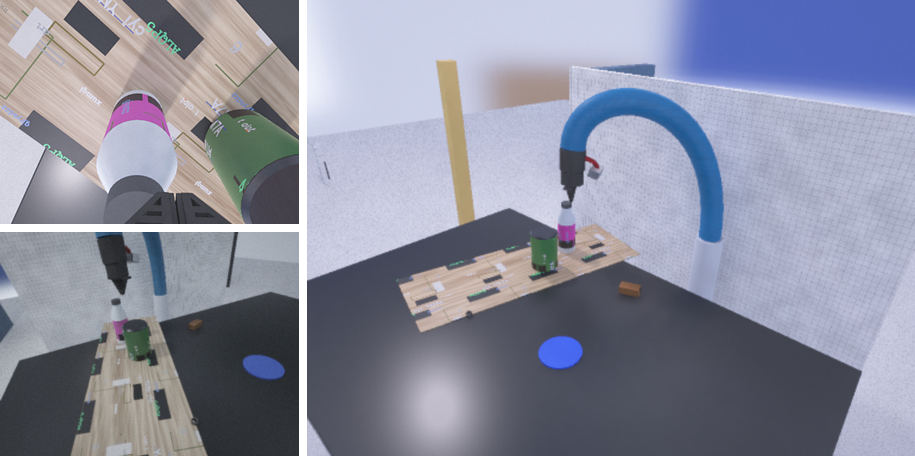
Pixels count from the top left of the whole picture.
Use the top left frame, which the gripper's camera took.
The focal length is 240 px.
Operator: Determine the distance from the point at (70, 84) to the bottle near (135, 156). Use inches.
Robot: It comes to 6 inches.
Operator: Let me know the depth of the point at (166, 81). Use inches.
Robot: 10 inches or so.
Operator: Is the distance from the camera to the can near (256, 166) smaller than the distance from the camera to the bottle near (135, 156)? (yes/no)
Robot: no
